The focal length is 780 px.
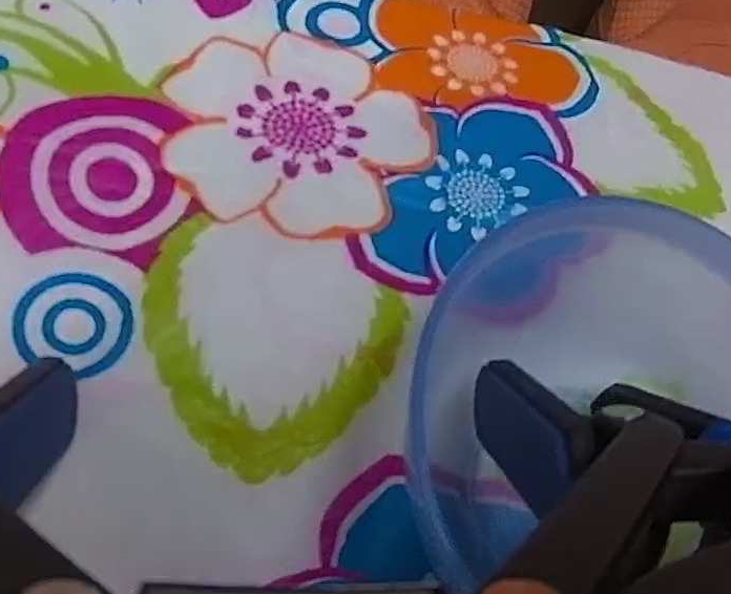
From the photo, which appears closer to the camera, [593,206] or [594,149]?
[593,206]

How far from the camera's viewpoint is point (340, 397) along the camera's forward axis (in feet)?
0.551

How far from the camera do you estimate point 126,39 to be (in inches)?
7.90

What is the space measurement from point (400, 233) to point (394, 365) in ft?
0.116

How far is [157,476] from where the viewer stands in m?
0.151

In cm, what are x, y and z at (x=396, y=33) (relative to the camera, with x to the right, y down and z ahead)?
(1.0, -7.9, 22.5)

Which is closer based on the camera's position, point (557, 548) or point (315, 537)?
point (557, 548)

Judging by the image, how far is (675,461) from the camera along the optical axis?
9.4 cm

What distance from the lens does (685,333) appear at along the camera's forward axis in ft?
0.557

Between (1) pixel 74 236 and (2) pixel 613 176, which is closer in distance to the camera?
(1) pixel 74 236

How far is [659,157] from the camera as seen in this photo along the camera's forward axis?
225mm

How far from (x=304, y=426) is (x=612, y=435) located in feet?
0.247

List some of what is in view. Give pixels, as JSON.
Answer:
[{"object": "bowl", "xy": [618, 313]}]

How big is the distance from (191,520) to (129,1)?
14.7cm

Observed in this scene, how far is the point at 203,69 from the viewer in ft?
0.660

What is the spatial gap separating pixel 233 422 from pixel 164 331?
0.083 ft

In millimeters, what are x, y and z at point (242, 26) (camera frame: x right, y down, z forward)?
(-35, -77, 212)

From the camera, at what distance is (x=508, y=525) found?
16.1 centimetres
